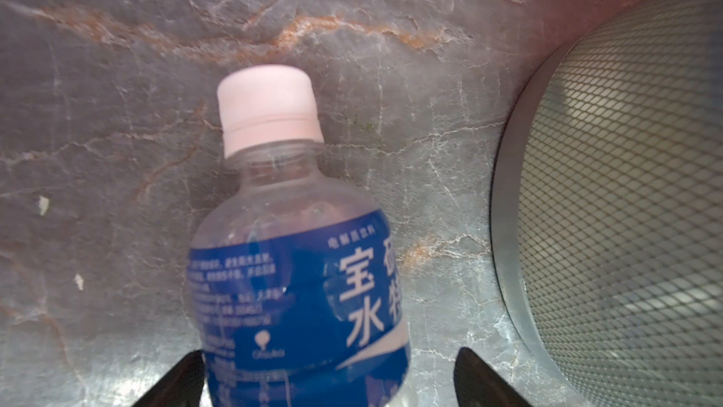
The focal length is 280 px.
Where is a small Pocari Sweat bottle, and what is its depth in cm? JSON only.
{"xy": [294, 277], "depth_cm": 6.3}
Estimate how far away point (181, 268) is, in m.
0.115
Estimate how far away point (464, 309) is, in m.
0.148
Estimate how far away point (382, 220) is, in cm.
8.1
